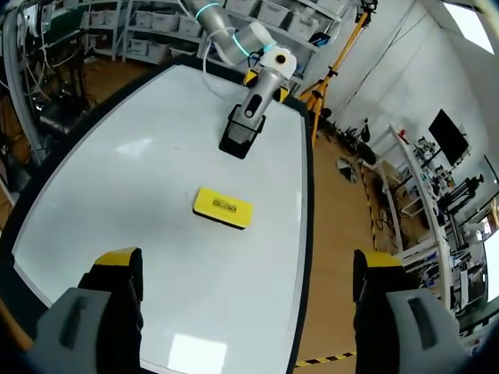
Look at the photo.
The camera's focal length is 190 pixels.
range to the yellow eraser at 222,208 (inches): 13.4
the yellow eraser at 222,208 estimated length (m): 0.106
